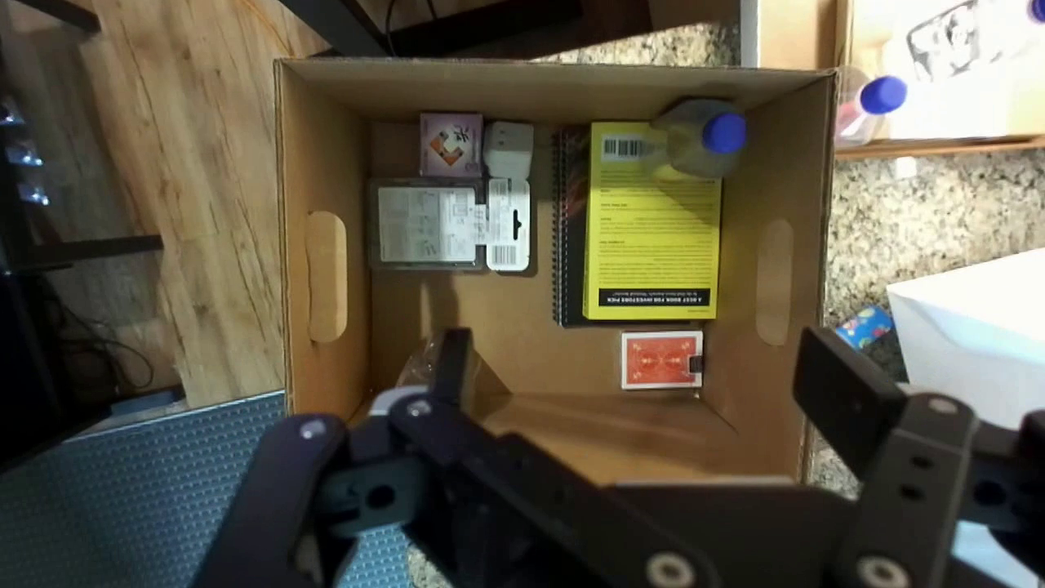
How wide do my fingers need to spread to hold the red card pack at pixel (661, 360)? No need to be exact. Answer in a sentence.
To grasp the red card pack at pixel (661, 360), the gripper must open about 66 mm.
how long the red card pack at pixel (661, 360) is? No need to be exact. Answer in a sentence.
Along its longest axis, the red card pack at pixel (661, 360) measures 92 mm.
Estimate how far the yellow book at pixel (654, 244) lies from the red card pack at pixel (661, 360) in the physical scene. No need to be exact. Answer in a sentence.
The distance separating the red card pack at pixel (661, 360) and the yellow book at pixel (654, 244) is roughly 135 mm.
